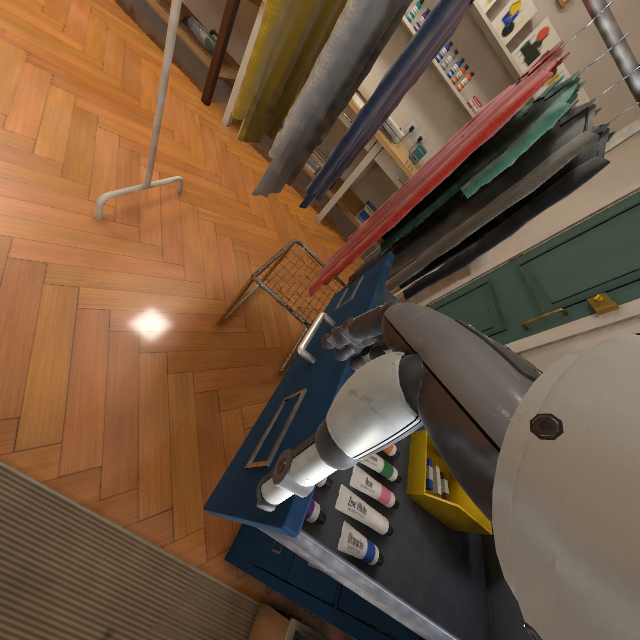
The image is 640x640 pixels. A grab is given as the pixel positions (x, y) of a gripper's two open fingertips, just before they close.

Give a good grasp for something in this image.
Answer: [[365, 532], [371, 503]]

